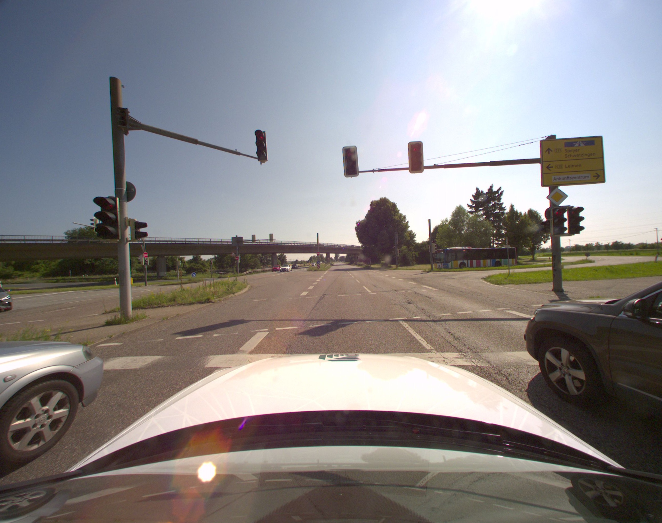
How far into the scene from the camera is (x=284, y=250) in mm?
74002

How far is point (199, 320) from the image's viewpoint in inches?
271

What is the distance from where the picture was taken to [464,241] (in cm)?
4501

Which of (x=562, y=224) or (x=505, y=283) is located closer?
(x=562, y=224)

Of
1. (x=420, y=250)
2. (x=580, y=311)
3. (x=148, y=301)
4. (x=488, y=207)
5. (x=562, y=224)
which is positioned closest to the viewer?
(x=580, y=311)

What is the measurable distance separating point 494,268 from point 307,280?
76.4 ft

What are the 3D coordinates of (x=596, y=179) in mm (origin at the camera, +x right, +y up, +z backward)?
(11134, 3391, -10588)

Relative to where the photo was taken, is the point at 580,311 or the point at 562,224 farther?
the point at 562,224

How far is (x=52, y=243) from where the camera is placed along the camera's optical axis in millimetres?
36178

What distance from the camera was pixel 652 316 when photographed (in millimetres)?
1944

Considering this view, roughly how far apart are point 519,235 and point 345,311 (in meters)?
56.7

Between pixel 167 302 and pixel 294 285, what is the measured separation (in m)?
7.65

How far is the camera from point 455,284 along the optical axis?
14.5 metres

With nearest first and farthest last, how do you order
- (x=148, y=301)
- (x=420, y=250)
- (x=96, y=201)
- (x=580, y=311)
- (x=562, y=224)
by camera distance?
(x=580, y=311) < (x=96, y=201) < (x=148, y=301) < (x=562, y=224) < (x=420, y=250)

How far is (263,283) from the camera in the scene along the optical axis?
19597mm

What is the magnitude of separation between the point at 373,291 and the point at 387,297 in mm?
2175

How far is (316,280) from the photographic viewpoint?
20.9 m

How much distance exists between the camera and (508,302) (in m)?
8.47

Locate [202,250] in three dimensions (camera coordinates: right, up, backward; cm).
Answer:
(-2946, 219, -5497)

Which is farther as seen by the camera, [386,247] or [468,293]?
[386,247]

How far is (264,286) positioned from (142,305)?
768 centimetres

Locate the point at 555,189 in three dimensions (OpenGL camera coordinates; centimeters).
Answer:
(956, 302, -1078)

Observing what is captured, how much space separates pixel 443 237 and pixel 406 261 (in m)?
16.1
